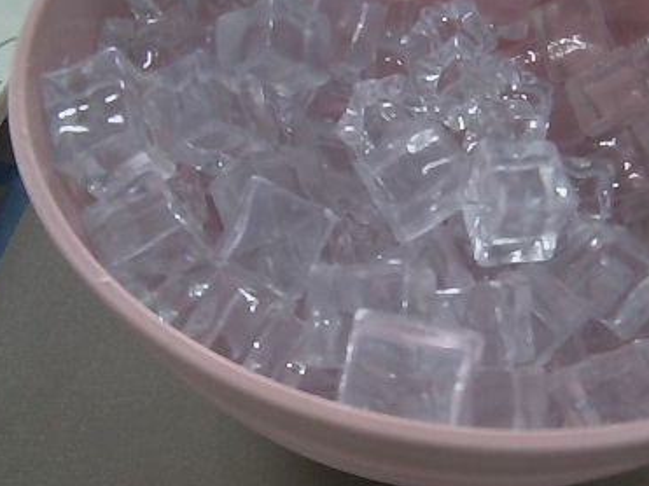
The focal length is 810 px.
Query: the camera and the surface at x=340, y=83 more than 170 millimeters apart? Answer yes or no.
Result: yes
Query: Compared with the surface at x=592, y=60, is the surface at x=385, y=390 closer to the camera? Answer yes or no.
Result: yes
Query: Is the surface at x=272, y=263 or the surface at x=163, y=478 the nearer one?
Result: the surface at x=272, y=263
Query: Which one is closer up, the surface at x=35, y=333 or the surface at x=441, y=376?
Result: the surface at x=441, y=376
